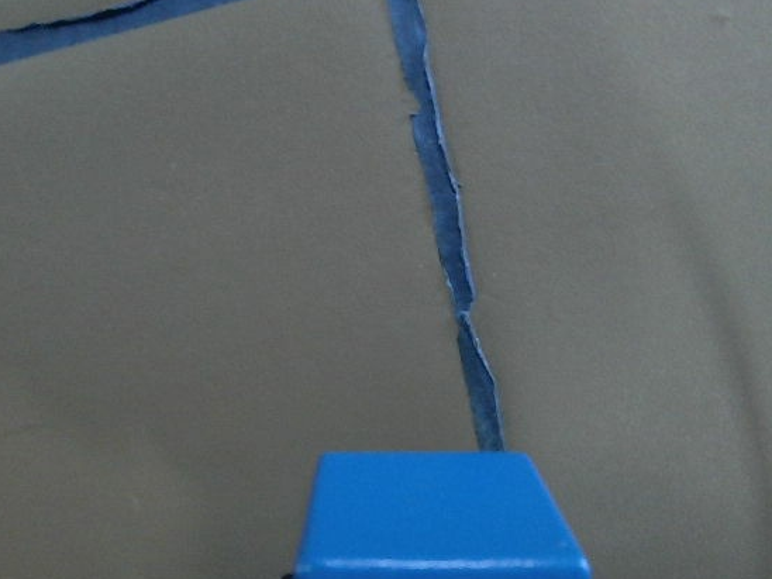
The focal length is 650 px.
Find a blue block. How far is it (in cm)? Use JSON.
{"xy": [402, 523], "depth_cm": 10.5}
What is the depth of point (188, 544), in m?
0.198
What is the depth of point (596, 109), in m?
0.176
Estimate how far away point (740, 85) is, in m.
0.171
